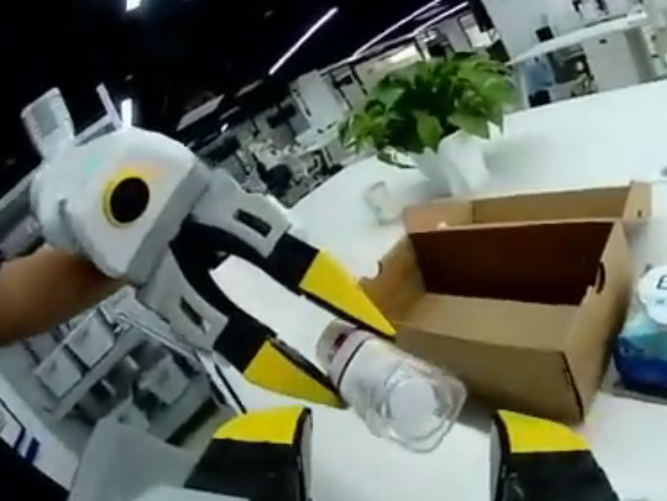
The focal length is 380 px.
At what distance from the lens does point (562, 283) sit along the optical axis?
33.7 centimetres

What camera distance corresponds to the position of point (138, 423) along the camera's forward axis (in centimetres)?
203.8

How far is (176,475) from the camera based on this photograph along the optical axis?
10.22 inches

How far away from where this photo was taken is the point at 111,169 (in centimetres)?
15.0

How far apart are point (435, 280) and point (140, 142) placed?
1.388 ft

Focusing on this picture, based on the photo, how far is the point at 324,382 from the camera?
0.156 meters

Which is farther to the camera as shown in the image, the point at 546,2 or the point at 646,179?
the point at 546,2

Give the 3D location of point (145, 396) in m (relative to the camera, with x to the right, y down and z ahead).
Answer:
(-1.240, 0.923, 2.092)

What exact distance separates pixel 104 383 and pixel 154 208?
2661 millimetres

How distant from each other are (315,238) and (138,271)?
3.062 ft

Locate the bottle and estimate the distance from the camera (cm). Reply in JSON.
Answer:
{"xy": [396, 389], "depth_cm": 10.9}

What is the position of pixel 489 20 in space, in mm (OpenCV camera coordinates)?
(2262, -3580, 4678)

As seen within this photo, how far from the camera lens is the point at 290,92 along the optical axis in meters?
5.798

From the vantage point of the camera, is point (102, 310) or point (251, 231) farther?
point (102, 310)

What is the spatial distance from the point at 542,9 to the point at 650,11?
10.317 ft

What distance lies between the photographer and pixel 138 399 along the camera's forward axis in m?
2.054

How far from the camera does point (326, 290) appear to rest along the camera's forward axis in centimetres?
16.6

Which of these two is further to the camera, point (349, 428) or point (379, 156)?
point (379, 156)
